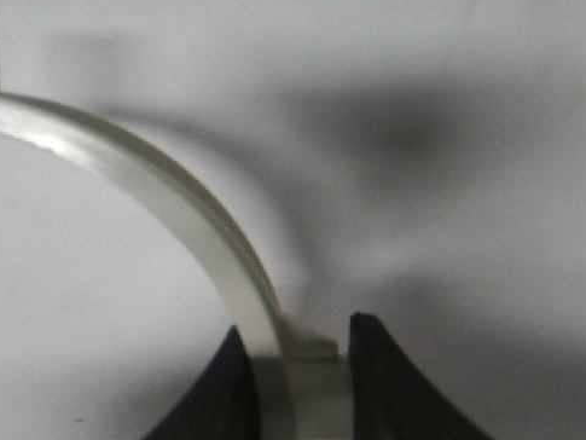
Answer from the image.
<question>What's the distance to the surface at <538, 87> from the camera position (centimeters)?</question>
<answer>15.1 centimeters.</answer>
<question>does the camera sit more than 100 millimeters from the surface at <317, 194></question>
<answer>Yes.</answer>
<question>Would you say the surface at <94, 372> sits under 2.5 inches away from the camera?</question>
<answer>No.</answer>
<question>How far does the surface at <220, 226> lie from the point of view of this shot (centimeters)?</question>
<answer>9.8 centimeters.</answer>
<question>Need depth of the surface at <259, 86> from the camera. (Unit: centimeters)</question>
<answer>14.9 centimeters.</answer>
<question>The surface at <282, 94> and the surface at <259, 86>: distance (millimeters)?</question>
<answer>6 millimeters.</answer>
